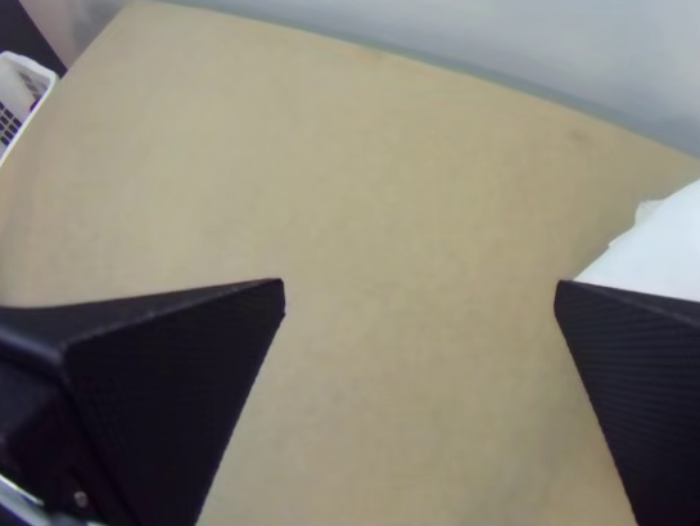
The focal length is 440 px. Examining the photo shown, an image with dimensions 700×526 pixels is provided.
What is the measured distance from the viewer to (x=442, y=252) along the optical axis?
1.517 ft

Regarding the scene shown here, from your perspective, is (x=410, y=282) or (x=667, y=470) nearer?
(x=667, y=470)

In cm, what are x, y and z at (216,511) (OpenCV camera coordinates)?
(-15.3, 27.3, 41.1)

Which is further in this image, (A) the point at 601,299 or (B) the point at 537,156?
(B) the point at 537,156

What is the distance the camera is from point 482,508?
0.373 metres

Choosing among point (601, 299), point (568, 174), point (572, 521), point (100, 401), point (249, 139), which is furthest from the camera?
point (249, 139)

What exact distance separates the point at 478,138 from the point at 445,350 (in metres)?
0.255

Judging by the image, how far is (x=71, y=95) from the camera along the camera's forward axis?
0.662 meters

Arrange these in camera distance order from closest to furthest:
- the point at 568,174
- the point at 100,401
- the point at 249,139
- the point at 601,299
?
1. the point at 100,401
2. the point at 601,299
3. the point at 568,174
4. the point at 249,139

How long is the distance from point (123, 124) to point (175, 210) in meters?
0.207

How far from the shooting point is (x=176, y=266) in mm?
509

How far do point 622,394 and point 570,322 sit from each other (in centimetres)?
2.7

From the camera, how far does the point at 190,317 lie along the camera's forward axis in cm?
7.5

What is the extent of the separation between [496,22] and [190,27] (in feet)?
1.695

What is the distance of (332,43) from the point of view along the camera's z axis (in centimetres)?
58.9

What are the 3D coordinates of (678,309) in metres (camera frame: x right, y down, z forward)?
(0.054, 0.010, 0.059)

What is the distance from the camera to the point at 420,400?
418 millimetres

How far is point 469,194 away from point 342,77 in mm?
244

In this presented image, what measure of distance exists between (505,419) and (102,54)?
2.878 ft

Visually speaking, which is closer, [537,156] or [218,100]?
[537,156]

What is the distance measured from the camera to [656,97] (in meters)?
0.457

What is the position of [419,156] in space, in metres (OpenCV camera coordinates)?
(0.081, -0.125, 0.505)

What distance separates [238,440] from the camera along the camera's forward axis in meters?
0.434
